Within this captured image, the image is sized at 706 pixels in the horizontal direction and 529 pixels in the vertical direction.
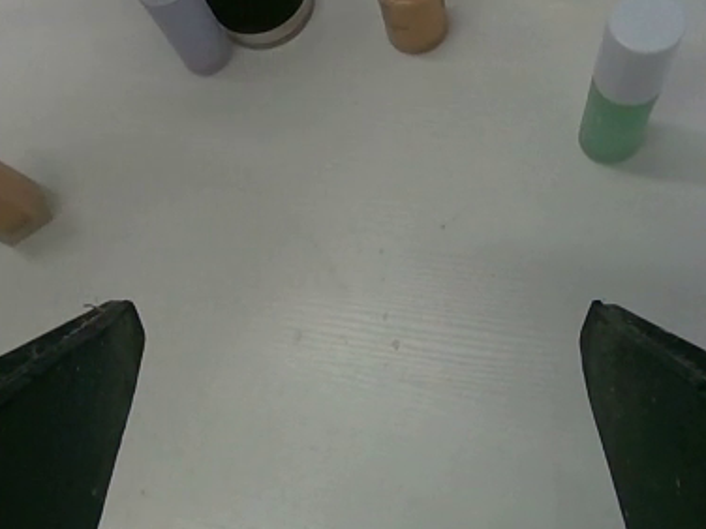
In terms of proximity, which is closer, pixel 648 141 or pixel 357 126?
pixel 648 141

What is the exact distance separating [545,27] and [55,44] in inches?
12.21

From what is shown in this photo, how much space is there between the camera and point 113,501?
39.4 cm

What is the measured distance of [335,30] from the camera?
17.24 inches

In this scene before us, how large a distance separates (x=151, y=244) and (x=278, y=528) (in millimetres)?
170

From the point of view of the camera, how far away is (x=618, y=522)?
13.73 inches

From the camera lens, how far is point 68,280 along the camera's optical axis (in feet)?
1.408

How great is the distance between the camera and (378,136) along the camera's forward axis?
1.366ft

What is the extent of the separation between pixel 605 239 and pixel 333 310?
14.6 cm

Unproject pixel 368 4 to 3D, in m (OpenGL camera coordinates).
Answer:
(0.010, 0.157, -0.438)

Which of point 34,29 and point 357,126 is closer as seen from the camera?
point 357,126

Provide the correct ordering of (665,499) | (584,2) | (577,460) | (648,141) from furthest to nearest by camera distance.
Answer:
(584,2) → (648,141) → (577,460) → (665,499)

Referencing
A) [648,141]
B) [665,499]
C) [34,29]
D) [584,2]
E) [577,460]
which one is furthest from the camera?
[34,29]

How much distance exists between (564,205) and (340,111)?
13.6cm

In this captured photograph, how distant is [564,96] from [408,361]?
16.8 cm

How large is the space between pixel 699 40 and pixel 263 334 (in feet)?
0.943

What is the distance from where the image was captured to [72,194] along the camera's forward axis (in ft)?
1.453

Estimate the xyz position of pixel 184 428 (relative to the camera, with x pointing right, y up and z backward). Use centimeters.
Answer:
(-8.8, -8.6, -39.6)

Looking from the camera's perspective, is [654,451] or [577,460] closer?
[654,451]

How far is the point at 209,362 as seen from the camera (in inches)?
15.84

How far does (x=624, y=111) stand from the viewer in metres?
0.328

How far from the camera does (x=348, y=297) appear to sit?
0.397m

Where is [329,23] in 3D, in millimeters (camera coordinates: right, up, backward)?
(-14, 146, -440)
